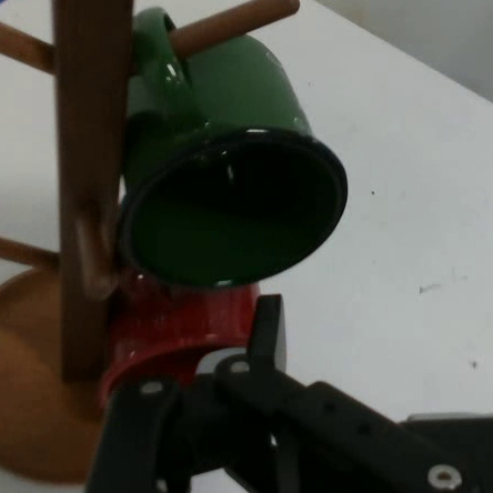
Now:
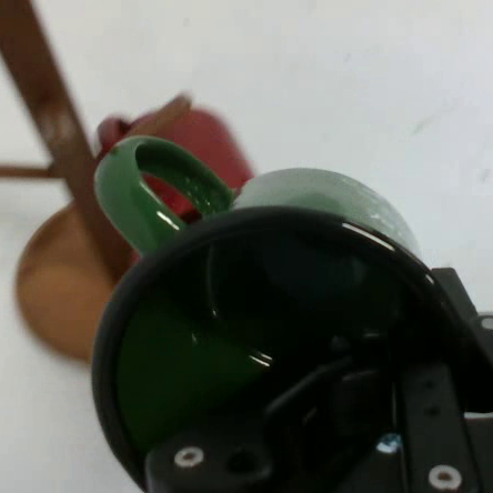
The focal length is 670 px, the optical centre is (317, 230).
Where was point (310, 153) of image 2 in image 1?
[309, 284]
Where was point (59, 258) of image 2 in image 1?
[15, 325]
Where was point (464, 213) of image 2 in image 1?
[445, 399]
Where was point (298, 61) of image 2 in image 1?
hidden
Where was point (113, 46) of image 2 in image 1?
hidden
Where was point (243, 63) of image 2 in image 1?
hidden
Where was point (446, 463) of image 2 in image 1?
on the gripper
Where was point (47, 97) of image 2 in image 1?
[90, 203]
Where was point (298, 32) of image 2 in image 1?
hidden
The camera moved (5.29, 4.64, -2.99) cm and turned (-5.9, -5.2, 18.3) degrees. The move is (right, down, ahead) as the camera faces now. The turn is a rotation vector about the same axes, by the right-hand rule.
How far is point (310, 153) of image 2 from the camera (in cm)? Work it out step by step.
Same point in image 1: (309, 284)
Lens distortion: small
Without the rotation = (309, 284) rotated by (5.9, 5.2, -18.3) degrees = (375, 206)
Parallax in x = 375 - 310 = 65 px
Pixels from centre = 375 - 317 = 58 px
Depth = (focal length · move right - pixels from centre · move ahead) / parallax = (670 · 5.29 - 58 · (-2.99)) / 65 = (3544.3 - (-173.42)) / 65 = 3717.72 / 65 = 57.2 cm
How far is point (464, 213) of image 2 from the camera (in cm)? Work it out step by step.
Same point in image 1: (445, 399)
Lens distortion: small
Without the rotation = (445, 399) rotated by (5.9, 5.2, -18.3) degrees = (542, 273)
Parallax in x = 542 - 464 = 78 px
Pixels from centre = 542 - 317 = 225 px
Depth = (focal length · move right - pixels from centre · move ahead) / parallax = (670 · 5.29 - 225 · (-2.99)) / 78 = (3544.3 - (-672.75)) / 78 = 4217.05 / 78 = 54.1 cm
